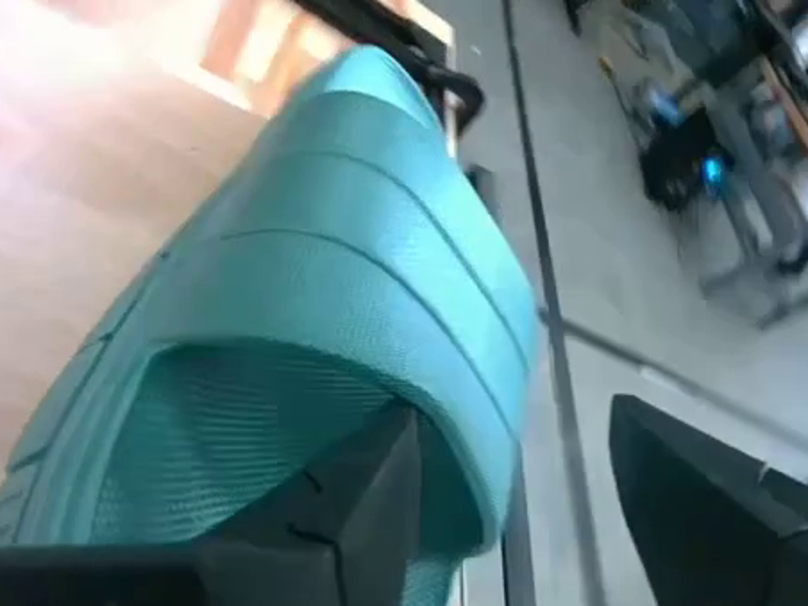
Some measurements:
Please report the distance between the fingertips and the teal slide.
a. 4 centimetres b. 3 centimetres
a
